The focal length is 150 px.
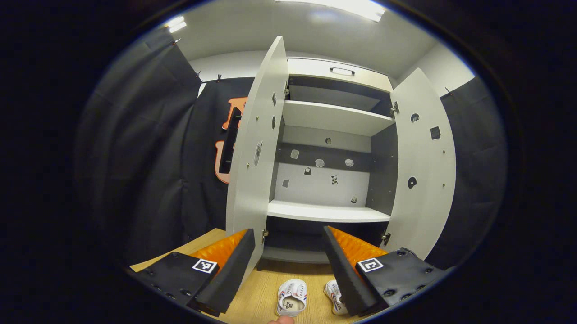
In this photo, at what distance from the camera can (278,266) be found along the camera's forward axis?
0.488m

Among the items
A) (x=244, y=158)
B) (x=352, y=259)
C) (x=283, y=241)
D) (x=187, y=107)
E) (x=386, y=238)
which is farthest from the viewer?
(x=187, y=107)

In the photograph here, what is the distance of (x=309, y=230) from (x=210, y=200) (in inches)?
28.98

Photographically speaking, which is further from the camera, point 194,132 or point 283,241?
point 194,132

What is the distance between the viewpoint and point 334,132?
73.1cm

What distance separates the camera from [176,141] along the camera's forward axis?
2.472ft

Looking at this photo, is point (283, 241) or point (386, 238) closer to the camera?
point (386, 238)

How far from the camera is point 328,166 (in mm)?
725

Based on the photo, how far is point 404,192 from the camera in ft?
1.176

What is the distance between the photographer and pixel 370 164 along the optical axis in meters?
0.680

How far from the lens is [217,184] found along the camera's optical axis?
92.7cm

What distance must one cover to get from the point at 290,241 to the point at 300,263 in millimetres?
146

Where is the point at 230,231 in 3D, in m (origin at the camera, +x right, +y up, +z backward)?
(-0.093, -0.123, -0.198)

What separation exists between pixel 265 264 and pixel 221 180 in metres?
0.681

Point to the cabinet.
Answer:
[328,211]

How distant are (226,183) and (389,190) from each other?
3.123 feet

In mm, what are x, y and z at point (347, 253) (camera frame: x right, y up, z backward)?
(47, -80, -87)

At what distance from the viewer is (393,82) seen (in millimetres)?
426
